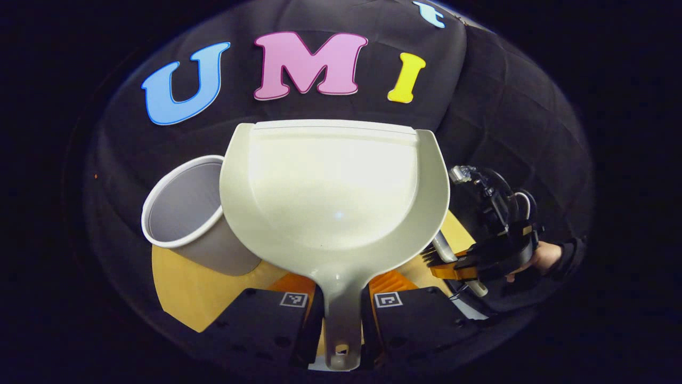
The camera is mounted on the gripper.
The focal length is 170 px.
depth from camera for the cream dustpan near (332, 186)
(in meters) 0.145
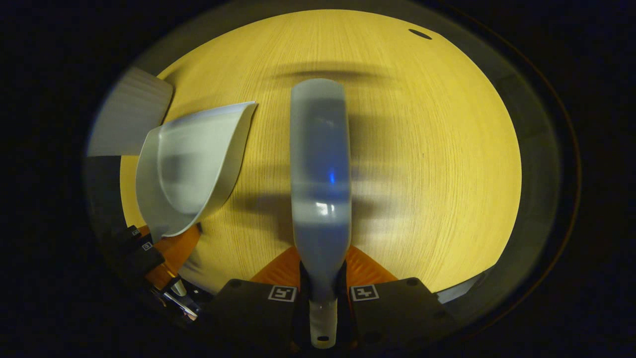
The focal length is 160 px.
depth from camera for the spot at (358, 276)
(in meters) 0.083
